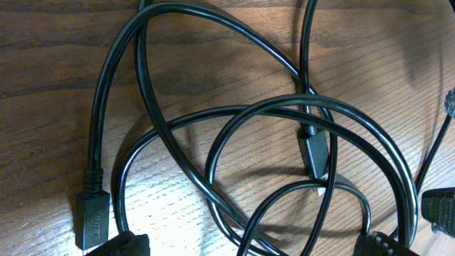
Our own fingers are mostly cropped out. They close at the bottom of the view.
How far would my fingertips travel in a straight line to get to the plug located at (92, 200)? approximately 2.5 in
